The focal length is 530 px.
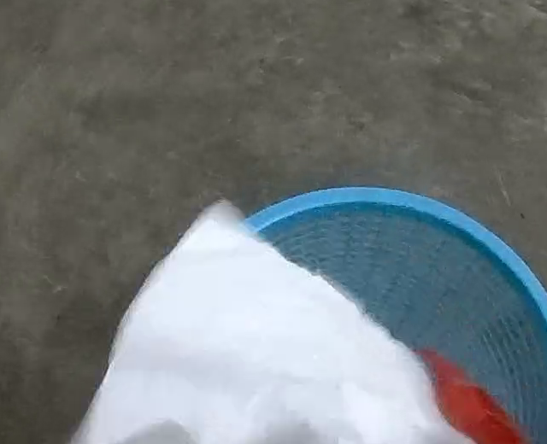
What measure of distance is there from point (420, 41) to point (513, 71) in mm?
145

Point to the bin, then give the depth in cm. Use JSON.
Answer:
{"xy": [440, 272], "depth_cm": 35.7}

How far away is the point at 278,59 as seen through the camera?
0.688 meters

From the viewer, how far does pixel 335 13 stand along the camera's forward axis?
743 millimetres

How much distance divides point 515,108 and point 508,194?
0.510 ft

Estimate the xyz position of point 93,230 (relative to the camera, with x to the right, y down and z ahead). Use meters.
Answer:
(-0.198, 0.002, 0.558)

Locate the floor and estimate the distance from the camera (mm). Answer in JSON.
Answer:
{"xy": [202, 92], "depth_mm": 654}

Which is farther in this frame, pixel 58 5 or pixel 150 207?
pixel 58 5

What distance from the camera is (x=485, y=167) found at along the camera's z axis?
2.038ft

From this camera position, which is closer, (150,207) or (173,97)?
(150,207)

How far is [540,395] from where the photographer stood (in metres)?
0.299

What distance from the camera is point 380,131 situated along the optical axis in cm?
63.5

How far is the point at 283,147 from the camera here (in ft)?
2.021

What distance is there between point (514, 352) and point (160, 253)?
0.364 meters

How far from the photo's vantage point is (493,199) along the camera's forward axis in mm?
599

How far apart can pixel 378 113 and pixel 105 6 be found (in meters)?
0.452

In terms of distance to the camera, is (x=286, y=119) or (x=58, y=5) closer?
(x=286, y=119)

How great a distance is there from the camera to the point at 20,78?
673 millimetres

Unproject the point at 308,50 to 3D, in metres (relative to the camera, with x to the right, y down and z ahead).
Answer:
(0.041, -0.238, 0.699)
